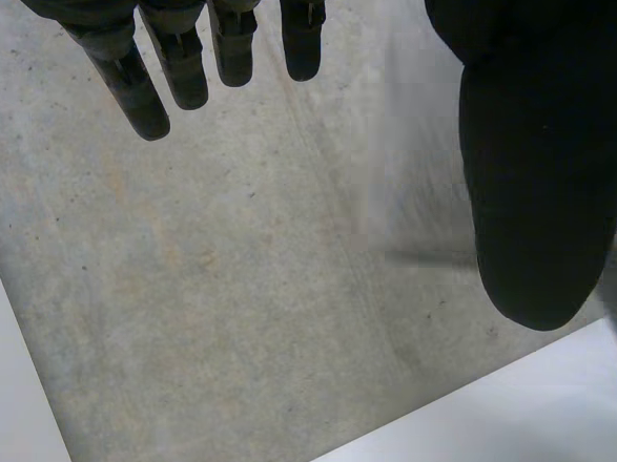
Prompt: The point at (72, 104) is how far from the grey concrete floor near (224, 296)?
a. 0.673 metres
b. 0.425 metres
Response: b

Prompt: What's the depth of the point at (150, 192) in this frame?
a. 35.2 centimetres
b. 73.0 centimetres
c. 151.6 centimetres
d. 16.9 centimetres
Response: b

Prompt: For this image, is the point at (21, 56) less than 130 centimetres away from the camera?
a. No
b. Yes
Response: b

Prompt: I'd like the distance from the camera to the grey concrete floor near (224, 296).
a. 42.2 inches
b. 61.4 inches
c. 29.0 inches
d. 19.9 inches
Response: c

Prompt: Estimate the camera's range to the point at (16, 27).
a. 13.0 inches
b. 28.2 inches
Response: b

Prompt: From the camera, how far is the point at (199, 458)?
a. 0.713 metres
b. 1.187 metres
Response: a

